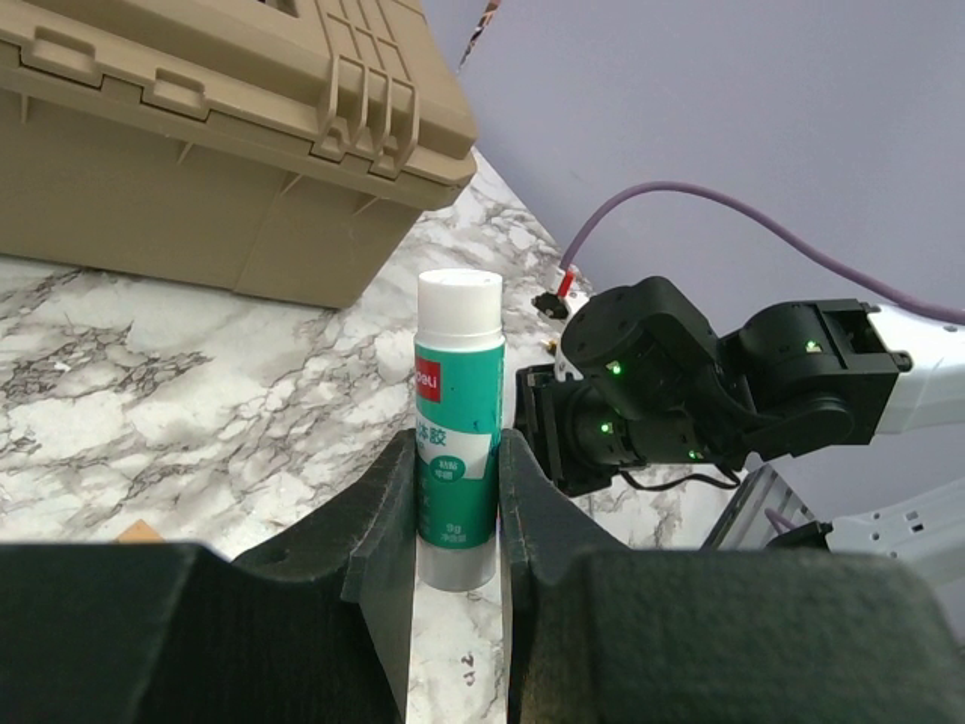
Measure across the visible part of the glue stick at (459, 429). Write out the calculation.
Real span ≈ 1.8 cm
Endpoints: (416, 429), (499, 429)
Span in the image = 499 - 416 = 83 px
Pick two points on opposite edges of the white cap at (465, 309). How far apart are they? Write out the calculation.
Real span ≈ 1.7 cm
Endpoints: (418, 309), (501, 309)
Span in the image = 501 - 418 = 83 px
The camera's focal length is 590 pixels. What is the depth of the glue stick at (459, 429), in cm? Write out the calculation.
Depth = focal length × real span / span in the image = 590 × 1.8 / 83 = 12.8 cm
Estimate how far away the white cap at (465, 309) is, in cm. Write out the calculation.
Depth = focal length × real span / span in the image = 590 × 1.7 / 83 = 12.1 cm
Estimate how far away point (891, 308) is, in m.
0.338
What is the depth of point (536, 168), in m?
0.894
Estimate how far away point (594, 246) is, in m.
0.866
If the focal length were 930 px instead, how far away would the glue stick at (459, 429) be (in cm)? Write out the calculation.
Depth = focal length × real span / span in the image = 930 × 1.8 / 83 = 20.2 cm
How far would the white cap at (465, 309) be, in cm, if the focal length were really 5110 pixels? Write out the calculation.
Depth = focal length × real span / span in the image = 5110 × 1.7 / 83 = 104.7 cm
